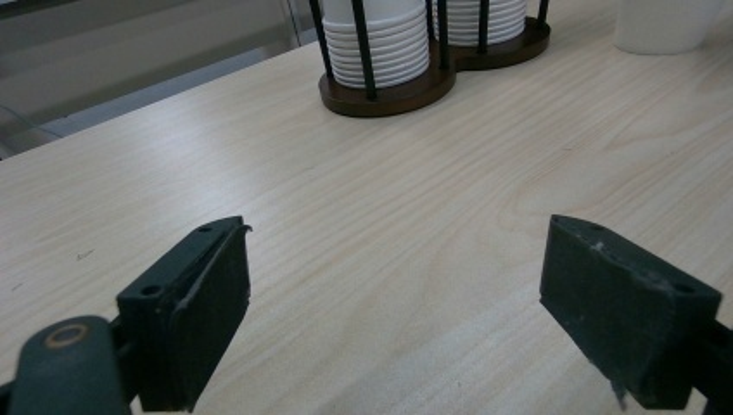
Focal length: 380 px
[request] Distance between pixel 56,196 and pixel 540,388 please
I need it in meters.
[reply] around 0.301 m
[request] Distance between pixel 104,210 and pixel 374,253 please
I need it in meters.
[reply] around 0.175 m
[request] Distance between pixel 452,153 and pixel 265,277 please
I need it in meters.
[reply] around 0.123 m
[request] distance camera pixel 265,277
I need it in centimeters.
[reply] around 16.4 cm
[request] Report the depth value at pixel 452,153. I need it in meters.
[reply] around 0.215 m
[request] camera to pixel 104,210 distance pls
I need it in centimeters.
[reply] around 22.7 cm
